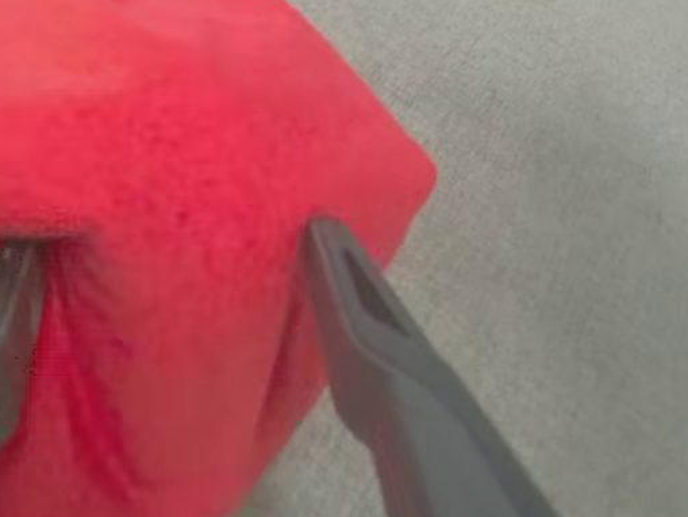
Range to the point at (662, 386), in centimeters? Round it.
21 cm.
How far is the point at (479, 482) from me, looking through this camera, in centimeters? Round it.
7 cm.
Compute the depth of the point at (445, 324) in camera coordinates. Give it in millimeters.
194 mm.
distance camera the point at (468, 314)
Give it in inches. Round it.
8 in.
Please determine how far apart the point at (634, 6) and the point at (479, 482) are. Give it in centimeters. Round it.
32 cm.
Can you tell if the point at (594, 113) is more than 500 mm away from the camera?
Nope.
